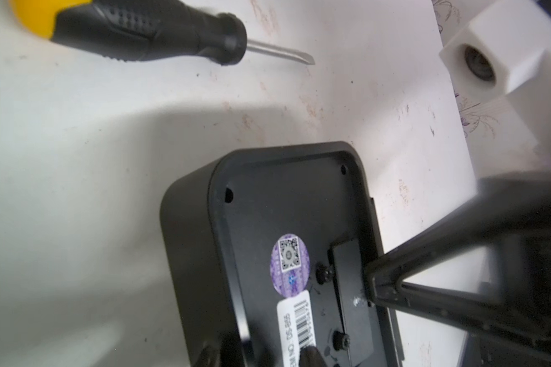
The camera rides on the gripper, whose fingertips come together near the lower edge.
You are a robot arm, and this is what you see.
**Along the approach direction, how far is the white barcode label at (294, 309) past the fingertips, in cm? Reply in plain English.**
Along the tool axis, the white barcode label at (294, 309) sits beyond the tool tip by 1.3cm.

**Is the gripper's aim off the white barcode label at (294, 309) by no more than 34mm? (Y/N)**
Y

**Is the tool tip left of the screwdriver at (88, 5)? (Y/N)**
N

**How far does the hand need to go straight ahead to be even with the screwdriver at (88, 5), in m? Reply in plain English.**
Ignoring sideways offset, the screwdriver at (88, 5) is ahead of the fingertips along the tool axis by 0.033m.

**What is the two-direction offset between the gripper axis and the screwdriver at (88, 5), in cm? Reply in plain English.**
The alignment correction needed for the screwdriver at (88, 5) in gripper coordinates is 5.0cm left and 9.9cm up.

